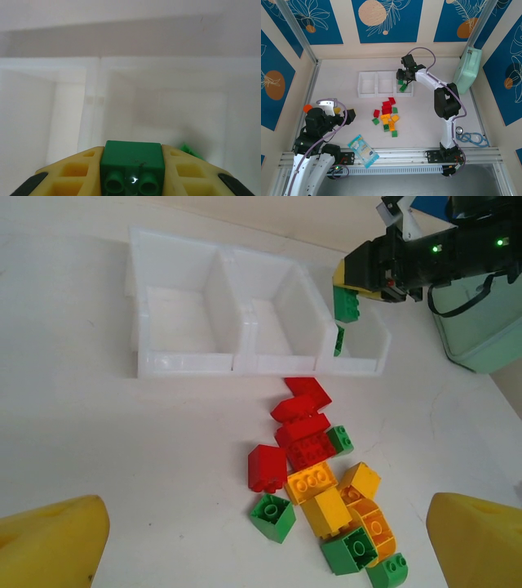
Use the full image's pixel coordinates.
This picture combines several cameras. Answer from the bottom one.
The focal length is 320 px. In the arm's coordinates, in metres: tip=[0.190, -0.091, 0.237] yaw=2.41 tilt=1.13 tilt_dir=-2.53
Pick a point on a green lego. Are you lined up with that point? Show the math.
Green lego: at (346, 303)
Spot straight below the gripper: (151, 584)
Offset right in the picture ≈ 0.181 m
Offset up in the picture ≈ 0.329 m
Picture right, in the arm's axes = (cos(yaw), sin(yaw)) = (cos(2.41), sin(2.41)) = (-0.744, 0.668)
Picture up, in the arm's axes = (-sin(yaw), cos(yaw)) = (-0.668, -0.744)
Move = offset right * picture right + offset up * picture up = 0.181 * (-0.744, 0.668) + 0.329 * (-0.668, -0.744) = (-0.354, -0.124) m
New position = tip + move = (0.190, -0.091) + (-0.354, -0.124) = (-0.164, -0.215) m
Distance to move = sqrt((-0.354)^2 + (-0.124)^2) = 0.375 m
Lined up (within 0.02 m)? 0.375 >= 0.02, so no
